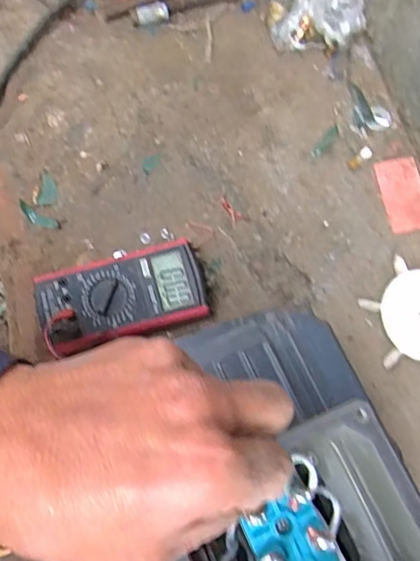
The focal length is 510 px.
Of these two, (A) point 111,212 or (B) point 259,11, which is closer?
(A) point 111,212

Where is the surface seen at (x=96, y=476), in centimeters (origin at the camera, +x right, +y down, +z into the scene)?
(-3.7, 6.3, 16.1)

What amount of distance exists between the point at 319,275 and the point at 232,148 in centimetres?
19.3

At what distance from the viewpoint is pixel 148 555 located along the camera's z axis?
0.175m

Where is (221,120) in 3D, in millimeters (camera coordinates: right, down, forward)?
(13, -202, 673)

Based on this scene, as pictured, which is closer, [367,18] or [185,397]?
[185,397]

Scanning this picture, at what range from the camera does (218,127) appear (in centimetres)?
67.1

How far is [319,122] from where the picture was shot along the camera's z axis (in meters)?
0.664

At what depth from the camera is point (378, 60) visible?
69.2 centimetres

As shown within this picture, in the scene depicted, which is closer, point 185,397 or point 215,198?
point 185,397

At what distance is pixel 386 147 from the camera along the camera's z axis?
666mm

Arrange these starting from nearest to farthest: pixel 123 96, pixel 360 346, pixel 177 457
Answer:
pixel 177 457, pixel 360 346, pixel 123 96

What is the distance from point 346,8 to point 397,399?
455mm

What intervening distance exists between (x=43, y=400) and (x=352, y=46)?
0.661m

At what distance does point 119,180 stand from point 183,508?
0.516 meters

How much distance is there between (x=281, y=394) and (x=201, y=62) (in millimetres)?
570

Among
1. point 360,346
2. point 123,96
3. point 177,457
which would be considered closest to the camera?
point 177,457

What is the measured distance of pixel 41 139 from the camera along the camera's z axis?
650 mm

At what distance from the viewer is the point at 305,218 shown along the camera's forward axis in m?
0.629

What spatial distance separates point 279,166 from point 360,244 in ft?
0.449

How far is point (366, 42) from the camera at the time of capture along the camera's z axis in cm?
68.9

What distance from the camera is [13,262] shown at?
62.6 cm

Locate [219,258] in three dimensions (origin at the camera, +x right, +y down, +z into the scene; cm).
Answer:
(1.0, -2.5, 60.8)
